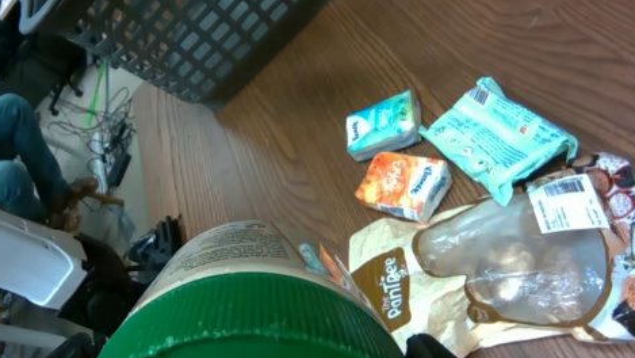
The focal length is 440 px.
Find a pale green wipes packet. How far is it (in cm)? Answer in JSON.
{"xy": [489, 133], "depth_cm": 36.9}
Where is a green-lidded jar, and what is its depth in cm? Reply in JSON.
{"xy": [251, 355], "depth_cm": 6.4}
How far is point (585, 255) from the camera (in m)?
0.280
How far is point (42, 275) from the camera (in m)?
0.409
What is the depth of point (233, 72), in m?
0.642
